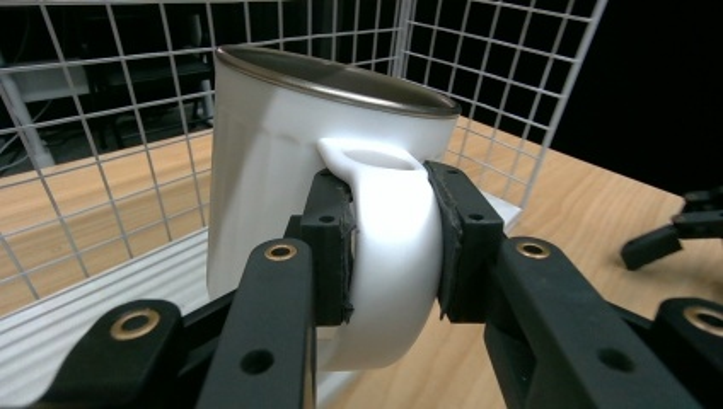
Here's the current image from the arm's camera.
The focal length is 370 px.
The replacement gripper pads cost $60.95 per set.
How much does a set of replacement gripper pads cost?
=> $60.95
In this picture, how far from the camera is point (556, 191)? Reply in plain English.
=> The camera sees point (556, 191) at a depth of 39.0 cm.
What's the depth to the white mug @ (266, 159)? Reply in plain English.
=> The white mug @ (266, 159) lies at roughly 10.3 cm from the camera.
Can you tell how far point (577, 309) is from the camera? Reply in plain English.
=> The distance between the lens and point (577, 309) is 5.8 cm.
dist the white mug @ (266, 159) to point (321, 91)? Reply in plain English.
=> Going straight from the white mug @ (266, 159) to point (321, 91) covers 2.5 cm.
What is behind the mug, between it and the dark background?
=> A white wire grid
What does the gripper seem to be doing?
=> It is gripping a white mug by its handle, perhaps to pick it up or put it down.
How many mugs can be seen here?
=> One
